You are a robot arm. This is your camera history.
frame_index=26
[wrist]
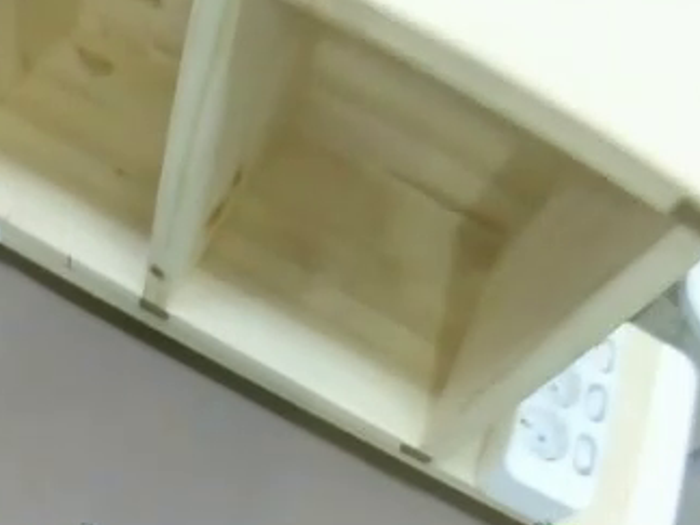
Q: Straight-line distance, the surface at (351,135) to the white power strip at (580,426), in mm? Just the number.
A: 258
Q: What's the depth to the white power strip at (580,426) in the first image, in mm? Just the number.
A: 504
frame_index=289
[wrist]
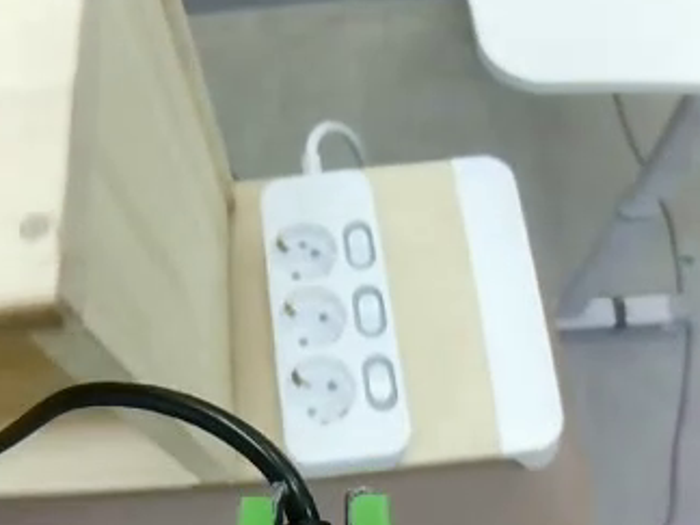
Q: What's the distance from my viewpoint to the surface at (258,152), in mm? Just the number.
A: 1707
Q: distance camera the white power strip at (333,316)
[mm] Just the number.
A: 441
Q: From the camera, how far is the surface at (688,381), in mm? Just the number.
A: 1436
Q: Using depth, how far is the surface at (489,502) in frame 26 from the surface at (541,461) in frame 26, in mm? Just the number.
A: 52
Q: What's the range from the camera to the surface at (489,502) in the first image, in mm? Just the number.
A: 506
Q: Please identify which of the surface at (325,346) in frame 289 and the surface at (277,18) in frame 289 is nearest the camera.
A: surface at (325,346) in frame 289
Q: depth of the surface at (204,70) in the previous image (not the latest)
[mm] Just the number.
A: 313
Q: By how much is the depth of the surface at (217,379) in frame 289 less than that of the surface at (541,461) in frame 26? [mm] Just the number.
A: 84
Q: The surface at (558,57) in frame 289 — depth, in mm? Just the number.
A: 651
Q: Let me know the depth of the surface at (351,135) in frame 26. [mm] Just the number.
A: 556
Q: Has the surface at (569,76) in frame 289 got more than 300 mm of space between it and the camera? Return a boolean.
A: true
